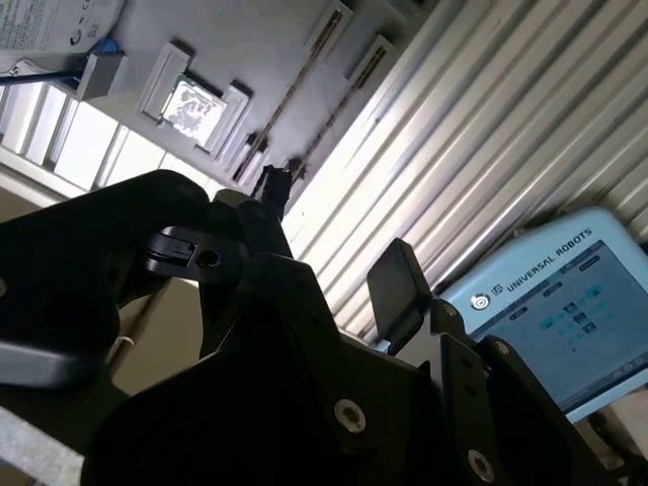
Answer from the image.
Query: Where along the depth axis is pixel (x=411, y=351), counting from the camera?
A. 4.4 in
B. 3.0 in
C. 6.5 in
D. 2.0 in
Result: A. 4.4 in
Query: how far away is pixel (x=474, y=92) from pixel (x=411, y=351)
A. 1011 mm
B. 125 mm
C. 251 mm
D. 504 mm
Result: C. 251 mm
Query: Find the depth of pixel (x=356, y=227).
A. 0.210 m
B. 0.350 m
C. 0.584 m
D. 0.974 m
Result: B. 0.350 m
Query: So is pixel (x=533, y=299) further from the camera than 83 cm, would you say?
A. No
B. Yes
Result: A. No
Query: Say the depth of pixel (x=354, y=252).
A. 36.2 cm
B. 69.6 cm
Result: A. 36.2 cm
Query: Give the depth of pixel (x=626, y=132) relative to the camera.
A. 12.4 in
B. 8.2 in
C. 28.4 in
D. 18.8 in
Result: A. 12.4 in
